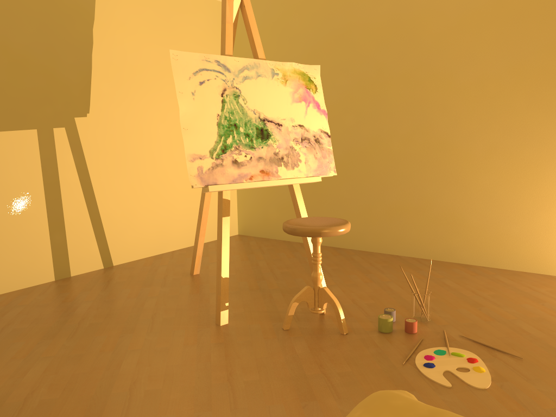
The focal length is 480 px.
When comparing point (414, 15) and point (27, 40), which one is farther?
point (414, 15)

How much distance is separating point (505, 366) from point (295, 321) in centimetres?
104

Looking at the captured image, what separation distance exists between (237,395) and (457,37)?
9.73 feet

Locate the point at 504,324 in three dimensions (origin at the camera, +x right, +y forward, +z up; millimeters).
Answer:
(1172, 2489, -599)

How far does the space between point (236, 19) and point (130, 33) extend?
1.38m

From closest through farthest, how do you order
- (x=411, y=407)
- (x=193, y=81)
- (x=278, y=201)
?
1. (x=411, y=407)
2. (x=193, y=81)
3. (x=278, y=201)

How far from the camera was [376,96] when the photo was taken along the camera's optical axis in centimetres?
395

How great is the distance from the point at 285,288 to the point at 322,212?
137 centimetres

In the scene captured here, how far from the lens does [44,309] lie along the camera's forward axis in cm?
287

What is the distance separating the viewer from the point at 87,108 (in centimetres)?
358

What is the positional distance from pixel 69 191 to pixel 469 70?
3.05 metres

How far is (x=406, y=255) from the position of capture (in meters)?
3.96

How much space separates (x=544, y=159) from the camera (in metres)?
3.28

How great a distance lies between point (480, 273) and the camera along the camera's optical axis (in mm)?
3414

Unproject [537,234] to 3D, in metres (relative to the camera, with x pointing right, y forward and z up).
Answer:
(1.81, 3.36, -0.18)

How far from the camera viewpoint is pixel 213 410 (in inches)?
68.8

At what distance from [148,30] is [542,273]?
355 centimetres

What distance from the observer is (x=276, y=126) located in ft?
9.31

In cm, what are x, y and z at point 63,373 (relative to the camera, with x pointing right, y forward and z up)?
(-91, 205, -70)

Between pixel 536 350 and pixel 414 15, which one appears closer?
pixel 536 350

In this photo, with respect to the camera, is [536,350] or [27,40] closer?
[536,350]

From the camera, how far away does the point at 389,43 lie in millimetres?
3827

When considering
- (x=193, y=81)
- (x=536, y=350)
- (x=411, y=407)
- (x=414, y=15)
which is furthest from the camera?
(x=414, y=15)
